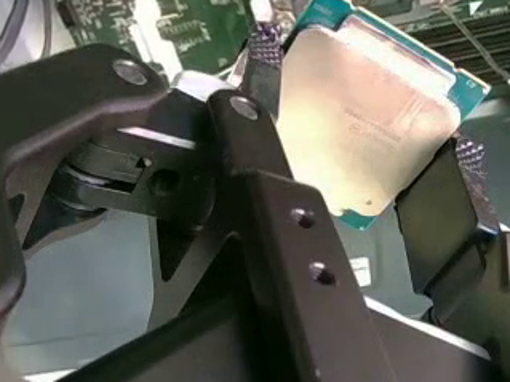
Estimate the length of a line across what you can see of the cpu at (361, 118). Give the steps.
Physical size ≈ 4.0 cm
Endpoints: (280, 67), (429, 161)
Apparent size = √((429 - 280)² + (161 - 67)²) = 176 px
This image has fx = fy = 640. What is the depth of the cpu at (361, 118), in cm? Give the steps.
Distance = focal length × physical size / apparent size = 640 × 4.0 / 176 = 14.5 cm
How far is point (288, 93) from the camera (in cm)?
14.1
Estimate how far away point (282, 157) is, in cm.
10.2
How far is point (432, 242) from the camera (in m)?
0.14
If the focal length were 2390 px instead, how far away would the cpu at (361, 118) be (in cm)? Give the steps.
Distance = focal length × physical size / apparent size = 2390 × 4.0 / 176 = 54.3 cm
